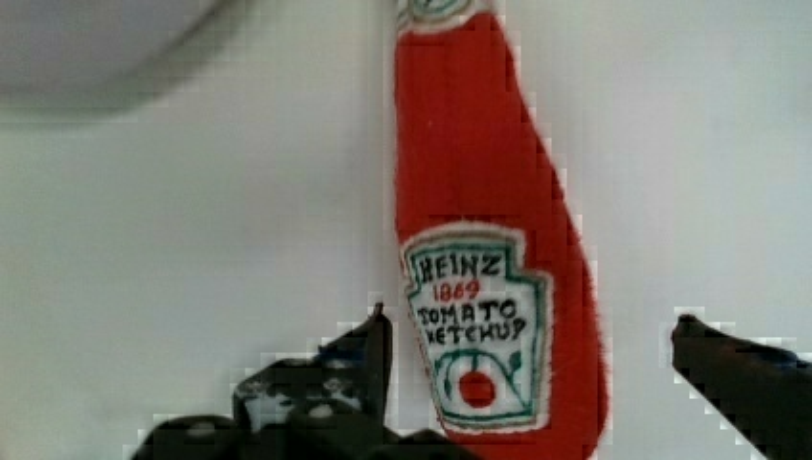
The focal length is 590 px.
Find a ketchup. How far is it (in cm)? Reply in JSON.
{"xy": [479, 238], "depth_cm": 17.5}
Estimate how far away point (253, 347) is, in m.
0.221
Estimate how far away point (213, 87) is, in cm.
21.9
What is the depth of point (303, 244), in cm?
22.0
